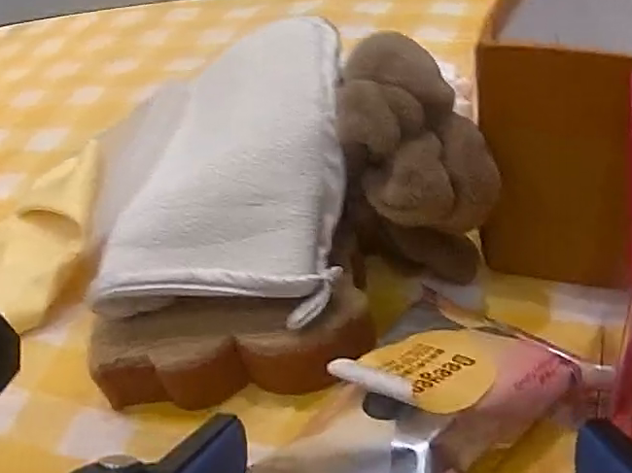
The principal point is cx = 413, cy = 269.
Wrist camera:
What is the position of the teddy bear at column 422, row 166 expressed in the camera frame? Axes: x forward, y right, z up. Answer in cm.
[26.3, 0.3, 3.4]
